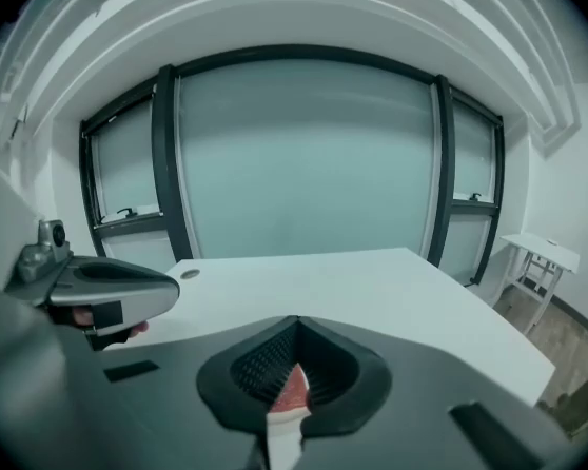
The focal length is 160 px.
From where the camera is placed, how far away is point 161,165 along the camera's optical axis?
64.3 cm

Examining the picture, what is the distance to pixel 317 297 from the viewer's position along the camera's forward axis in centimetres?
35.0

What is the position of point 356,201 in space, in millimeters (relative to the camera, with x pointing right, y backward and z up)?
(348, -847, 187)

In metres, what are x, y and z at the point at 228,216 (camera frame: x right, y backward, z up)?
(-0.361, -0.841, 0.102)

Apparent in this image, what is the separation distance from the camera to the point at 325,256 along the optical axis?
21.01 inches

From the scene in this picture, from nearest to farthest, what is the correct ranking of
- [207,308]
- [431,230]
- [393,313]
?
[393,313] → [207,308] → [431,230]

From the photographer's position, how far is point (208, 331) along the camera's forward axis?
25.8cm

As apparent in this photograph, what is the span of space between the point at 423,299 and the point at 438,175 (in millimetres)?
946

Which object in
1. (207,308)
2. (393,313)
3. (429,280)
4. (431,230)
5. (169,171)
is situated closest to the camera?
(393,313)

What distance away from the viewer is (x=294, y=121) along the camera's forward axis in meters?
0.705

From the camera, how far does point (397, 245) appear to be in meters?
0.948

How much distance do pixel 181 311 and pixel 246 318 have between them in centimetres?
16.1

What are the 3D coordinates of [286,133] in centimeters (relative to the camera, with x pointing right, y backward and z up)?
(-4.1, -72.2, 50.6)

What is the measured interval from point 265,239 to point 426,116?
125.9cm

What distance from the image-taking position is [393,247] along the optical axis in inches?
37.38

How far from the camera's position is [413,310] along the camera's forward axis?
0.909 ft

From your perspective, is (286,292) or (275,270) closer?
(286,292)

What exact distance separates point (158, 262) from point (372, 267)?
122.3cm

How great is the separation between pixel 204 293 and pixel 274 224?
55.5cm

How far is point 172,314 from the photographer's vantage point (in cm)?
29.0

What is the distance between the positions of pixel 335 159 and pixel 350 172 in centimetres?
10.4

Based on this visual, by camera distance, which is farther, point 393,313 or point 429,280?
point 429,280

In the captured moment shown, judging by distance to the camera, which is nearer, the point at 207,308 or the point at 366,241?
the point at 207,308
